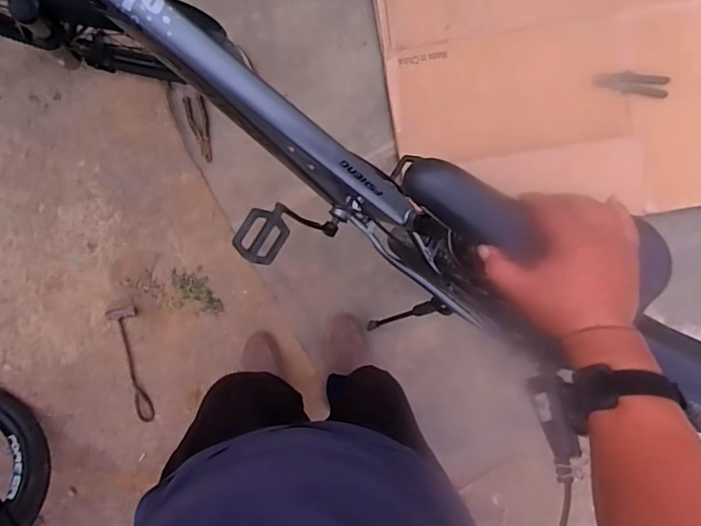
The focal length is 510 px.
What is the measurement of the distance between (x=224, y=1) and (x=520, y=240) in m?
1.08

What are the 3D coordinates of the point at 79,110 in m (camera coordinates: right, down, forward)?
(-0.677, -0.381, 1.239)

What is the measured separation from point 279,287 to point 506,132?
0.68 meters

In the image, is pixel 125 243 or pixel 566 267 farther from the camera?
pixel 125 243

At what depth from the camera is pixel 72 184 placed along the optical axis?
4.055 feet

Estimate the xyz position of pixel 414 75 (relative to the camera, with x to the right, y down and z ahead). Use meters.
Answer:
(0.153, -0.452, 1.259)

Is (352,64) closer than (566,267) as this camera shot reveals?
No

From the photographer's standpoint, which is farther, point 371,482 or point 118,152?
point 118,152

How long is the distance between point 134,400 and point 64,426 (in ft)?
0.63

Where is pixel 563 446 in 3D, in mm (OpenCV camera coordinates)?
(177, 154, 438)

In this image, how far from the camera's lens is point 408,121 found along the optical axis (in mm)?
1277

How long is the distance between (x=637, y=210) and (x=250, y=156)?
0.98 meters

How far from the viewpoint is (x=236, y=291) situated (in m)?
1.29

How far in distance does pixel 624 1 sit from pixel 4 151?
1552 millimetres

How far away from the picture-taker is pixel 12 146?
1.22 meters

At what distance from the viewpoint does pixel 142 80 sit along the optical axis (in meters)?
1.22

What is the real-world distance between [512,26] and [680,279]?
766 millimetres

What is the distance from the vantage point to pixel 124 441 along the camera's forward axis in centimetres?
127.0

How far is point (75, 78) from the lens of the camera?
121.7 centimetres

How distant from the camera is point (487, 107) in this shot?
1.27 meters

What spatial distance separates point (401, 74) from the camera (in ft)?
4.15
